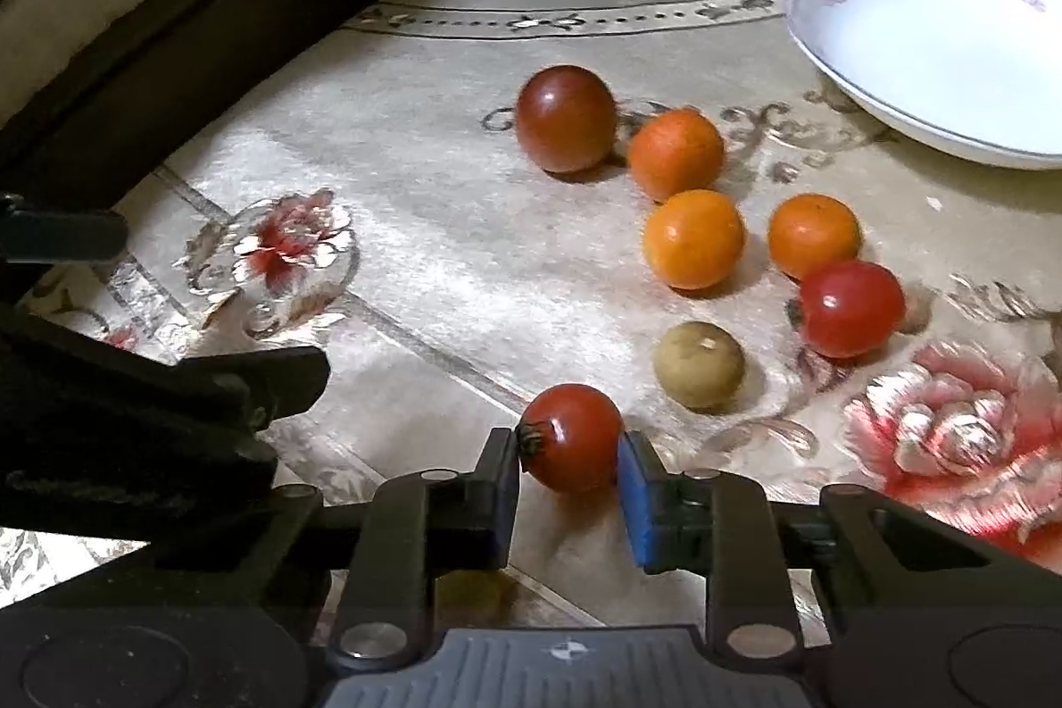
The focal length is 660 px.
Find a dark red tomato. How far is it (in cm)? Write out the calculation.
Pixel: (570, 428)
Edge pixels: (560, 492), (578, 383)
Apparent size = √((578 − 560)² + (492 − 383)²) = 110 px
True size ≈ 2.5 cm
Depth = focal length × true size / apparent size = 660 × 2.5 / 110 = 15.0 cm
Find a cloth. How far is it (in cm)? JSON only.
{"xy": [481, 283], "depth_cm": 22.9}
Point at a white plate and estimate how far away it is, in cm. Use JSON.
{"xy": [972, 54], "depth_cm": 26.3}
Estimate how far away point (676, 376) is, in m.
0.177
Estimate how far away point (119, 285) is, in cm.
25.2
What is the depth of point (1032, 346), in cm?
17.6
